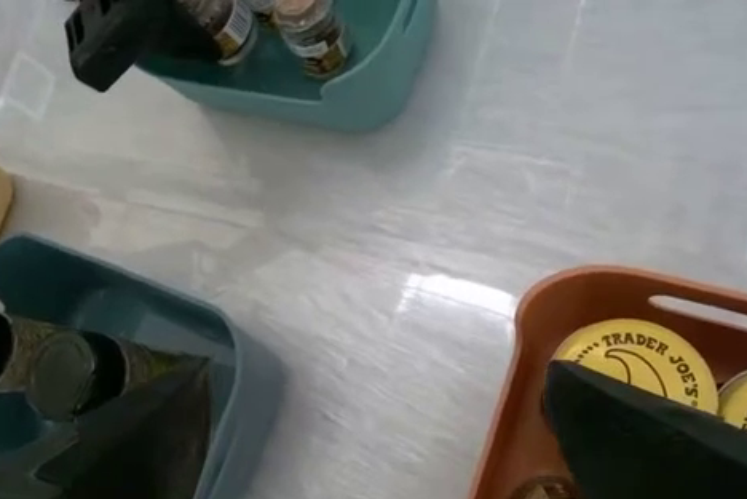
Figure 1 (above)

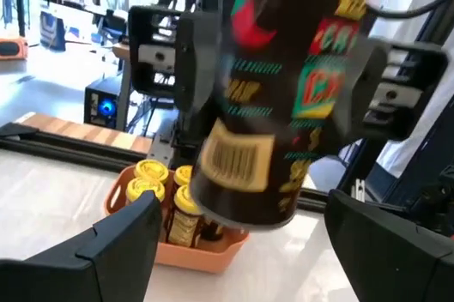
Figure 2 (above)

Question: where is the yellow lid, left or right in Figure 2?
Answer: Left

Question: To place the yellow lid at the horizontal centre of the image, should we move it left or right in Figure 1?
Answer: Left

